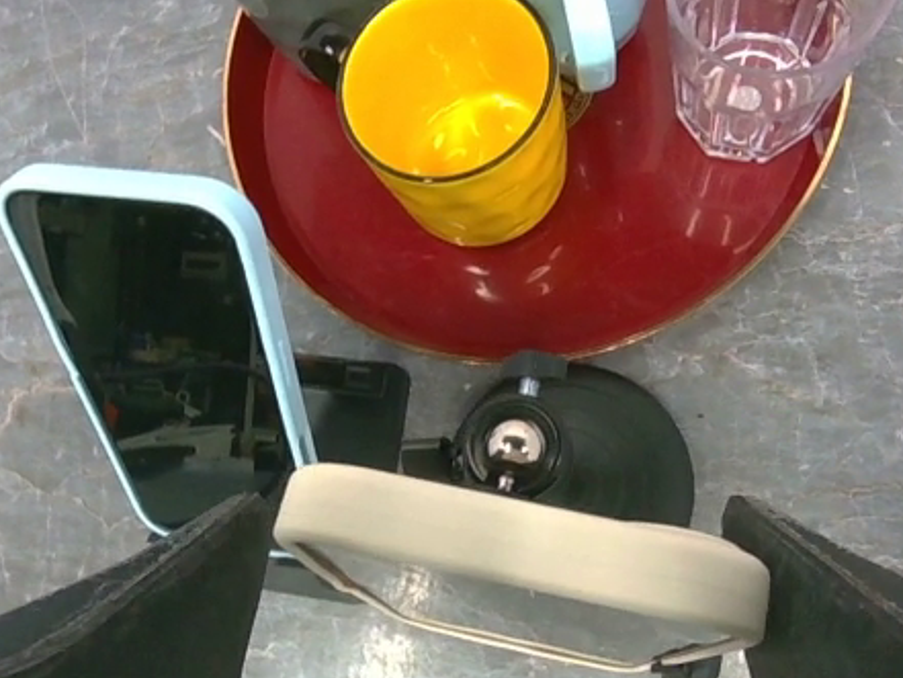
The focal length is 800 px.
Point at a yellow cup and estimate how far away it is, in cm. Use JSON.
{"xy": [451, 95], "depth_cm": 38.4}
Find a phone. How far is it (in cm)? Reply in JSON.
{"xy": [146, 267], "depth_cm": 22.2}
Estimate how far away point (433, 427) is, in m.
0.384
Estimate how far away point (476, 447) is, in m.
0.202
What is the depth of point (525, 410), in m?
0.201
